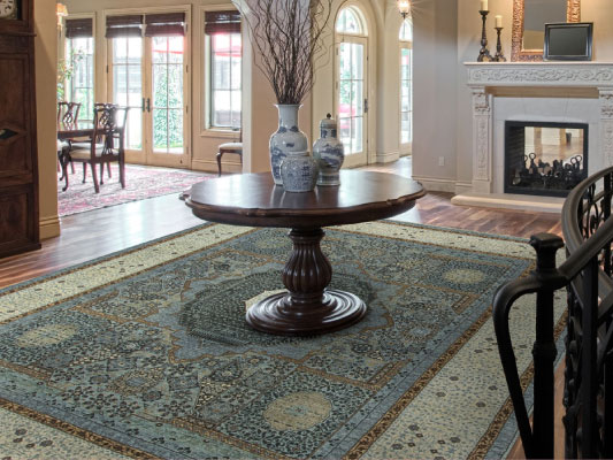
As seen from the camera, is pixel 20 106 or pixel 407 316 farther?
pixel 20 106

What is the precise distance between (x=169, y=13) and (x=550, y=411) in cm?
1045

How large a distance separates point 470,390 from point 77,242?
13.2 feet

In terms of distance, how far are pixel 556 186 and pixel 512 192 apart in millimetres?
465

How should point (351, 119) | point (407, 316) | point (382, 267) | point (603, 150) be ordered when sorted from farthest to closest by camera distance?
point (351, 119) → point (603, 150) → point (382, 267) → point (407, 316)

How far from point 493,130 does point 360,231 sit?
7.91ft

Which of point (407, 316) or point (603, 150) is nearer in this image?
point (407, 316)

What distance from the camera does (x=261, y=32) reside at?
843 centimetres

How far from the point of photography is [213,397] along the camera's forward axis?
3.10m

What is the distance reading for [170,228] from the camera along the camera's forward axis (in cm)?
659

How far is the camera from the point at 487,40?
772 cm

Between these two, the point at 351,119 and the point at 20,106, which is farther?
the point at 351,119

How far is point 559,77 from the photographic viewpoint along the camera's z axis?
718cm

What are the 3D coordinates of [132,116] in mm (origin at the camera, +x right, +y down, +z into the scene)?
(-2741, -1791, 11584)

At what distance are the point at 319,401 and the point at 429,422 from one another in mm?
479

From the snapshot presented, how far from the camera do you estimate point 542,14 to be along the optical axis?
24.2ft

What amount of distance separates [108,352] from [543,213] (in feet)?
16.7

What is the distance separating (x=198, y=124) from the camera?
10904 mm

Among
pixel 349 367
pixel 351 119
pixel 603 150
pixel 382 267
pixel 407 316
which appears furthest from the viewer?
pixel 351 119

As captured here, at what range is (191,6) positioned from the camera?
1072 centimetres

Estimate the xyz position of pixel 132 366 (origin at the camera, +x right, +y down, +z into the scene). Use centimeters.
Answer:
(-82, 64, 345)

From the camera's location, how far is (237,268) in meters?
5.19

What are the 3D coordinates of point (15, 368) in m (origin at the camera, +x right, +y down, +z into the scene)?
(-1.35, 0.64, 3.44)
